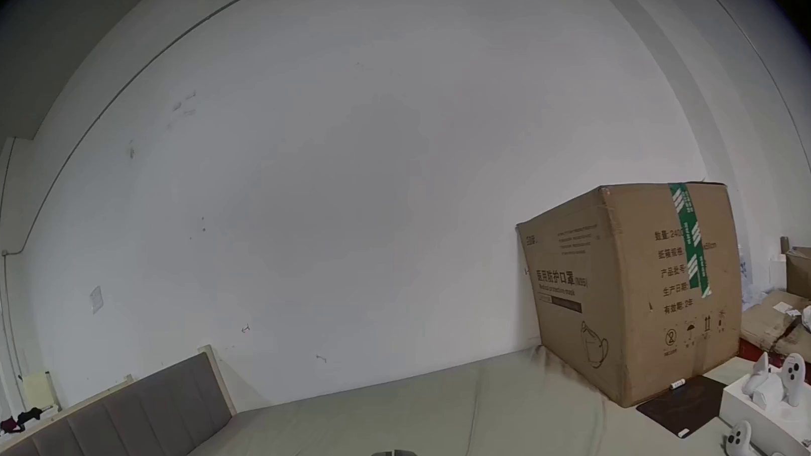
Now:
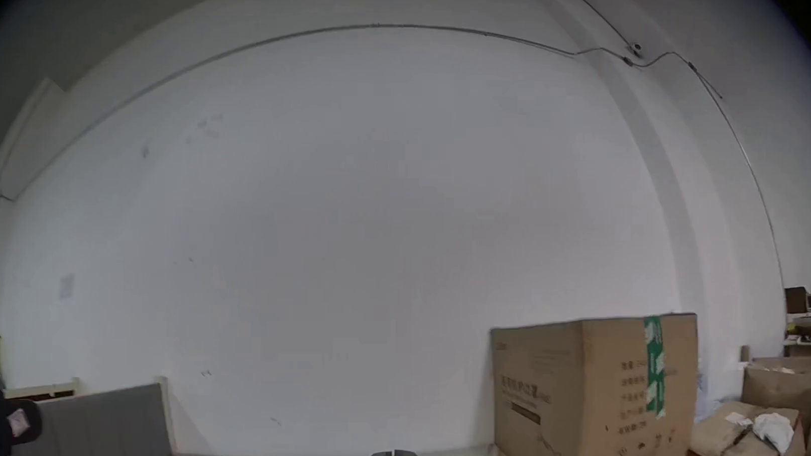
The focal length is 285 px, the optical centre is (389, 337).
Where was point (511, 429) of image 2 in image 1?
[555, 325]
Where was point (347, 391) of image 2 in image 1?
[383, 314]
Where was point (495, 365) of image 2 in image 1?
[529, 261]
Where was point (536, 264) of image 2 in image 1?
[551, 152]
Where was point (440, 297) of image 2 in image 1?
[458, 201]
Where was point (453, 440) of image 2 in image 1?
[499, 346]
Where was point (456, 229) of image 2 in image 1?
[459, 131]
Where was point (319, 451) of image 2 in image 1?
[368, 379]
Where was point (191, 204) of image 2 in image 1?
[192, 181]
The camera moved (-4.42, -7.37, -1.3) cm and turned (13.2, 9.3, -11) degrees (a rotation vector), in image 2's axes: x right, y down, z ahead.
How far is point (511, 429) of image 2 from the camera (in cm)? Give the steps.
Match in image 1: (555, 325)
Lens distortion: too large to triangulate
Estimated depth ≈ 95.6 cm
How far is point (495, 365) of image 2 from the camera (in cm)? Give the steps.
Match in image 1: (529, 261)
Lens distortion: too large to triangulate
Estimated depth ≈ 112.0 cm
